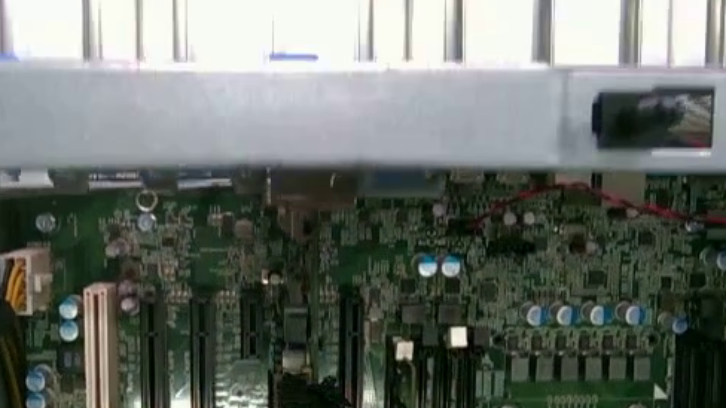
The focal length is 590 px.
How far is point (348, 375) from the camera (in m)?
0.244
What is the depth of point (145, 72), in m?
0.090
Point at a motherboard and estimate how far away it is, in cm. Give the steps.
Pixel: (506, 314)
Edge pixels: (26, 335), (676, 347)
Span in pixels = sqrt((676 - 26)^2 + (347 - 335)^2) = 650 px
Real span ≈ 27.4 cm
Distance from the camera = focal length * real span / span in pixels = 590 * 27.4 / 650 = 24.9 cm
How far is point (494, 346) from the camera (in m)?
0.246
